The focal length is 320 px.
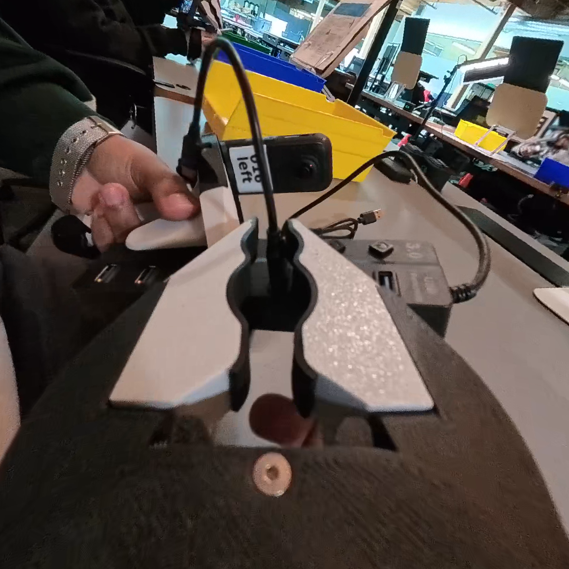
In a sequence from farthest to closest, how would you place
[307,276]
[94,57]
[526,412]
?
[94,57] → [526,412] → [307,276]

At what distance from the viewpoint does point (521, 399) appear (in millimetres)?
288

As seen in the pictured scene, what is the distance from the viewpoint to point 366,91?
280.5 centimetres

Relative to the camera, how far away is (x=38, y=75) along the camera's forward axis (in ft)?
0.74

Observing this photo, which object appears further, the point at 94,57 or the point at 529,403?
the point at 94,57

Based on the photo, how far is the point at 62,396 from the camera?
66 mm

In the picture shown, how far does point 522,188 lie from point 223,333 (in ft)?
7.24

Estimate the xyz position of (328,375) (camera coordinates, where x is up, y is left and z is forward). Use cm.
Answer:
(-1.9, -0.9, 7.2)

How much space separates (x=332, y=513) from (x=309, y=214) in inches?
15.72

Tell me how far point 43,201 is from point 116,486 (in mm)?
1631

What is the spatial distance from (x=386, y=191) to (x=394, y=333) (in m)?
0.60

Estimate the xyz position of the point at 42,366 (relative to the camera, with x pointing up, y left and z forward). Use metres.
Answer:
(-0.061, 0.186, 0.251)

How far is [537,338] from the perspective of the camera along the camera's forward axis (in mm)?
376

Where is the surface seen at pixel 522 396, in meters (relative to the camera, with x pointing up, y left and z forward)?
(-0.090, -0.199, 0.291)

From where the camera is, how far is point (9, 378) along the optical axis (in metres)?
0.22

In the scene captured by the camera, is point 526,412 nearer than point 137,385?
No

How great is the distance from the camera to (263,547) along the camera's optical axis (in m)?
0.05

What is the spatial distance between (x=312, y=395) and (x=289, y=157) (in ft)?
0.69

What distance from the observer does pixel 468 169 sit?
6.555 ft

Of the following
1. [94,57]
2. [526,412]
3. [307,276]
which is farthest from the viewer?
[94,57]

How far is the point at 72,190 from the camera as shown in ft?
0.71

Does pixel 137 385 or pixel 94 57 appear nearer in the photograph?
pixel 137 385

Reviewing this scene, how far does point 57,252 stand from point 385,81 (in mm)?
4577
